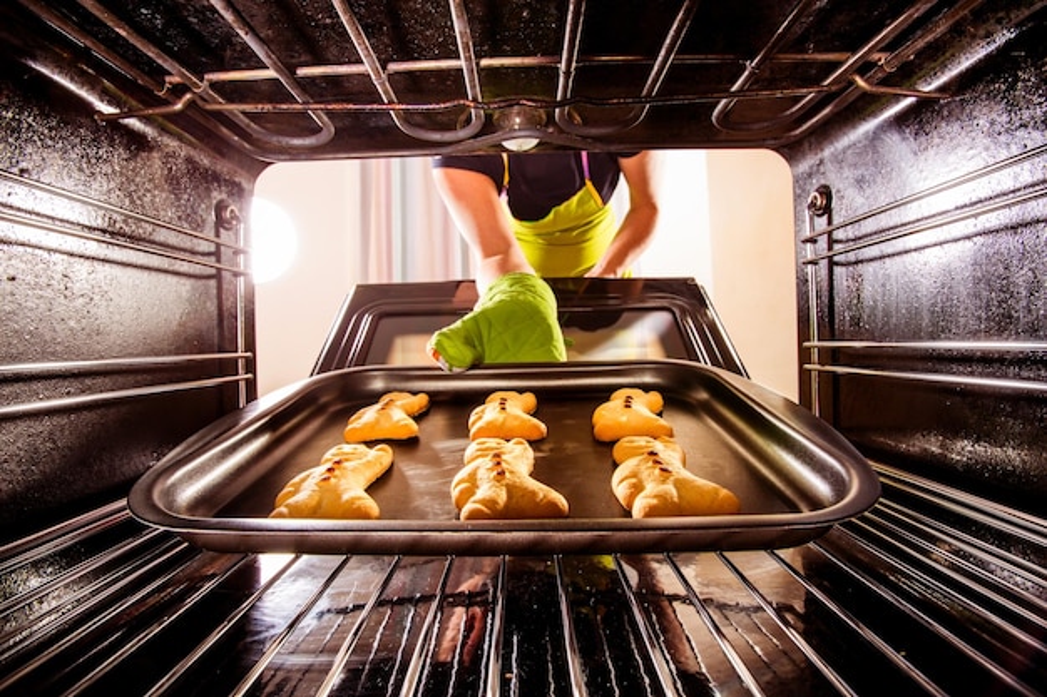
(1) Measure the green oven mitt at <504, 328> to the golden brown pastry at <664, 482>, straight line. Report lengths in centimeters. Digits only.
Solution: 28.2
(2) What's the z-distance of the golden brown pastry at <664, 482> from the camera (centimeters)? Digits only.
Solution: 35.4
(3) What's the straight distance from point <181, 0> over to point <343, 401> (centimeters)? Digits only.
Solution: 34.2
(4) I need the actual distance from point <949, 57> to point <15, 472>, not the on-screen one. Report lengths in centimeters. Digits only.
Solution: 52.9
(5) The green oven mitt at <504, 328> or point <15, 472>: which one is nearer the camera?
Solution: point <15, 472>
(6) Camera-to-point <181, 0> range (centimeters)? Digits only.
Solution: 30.6
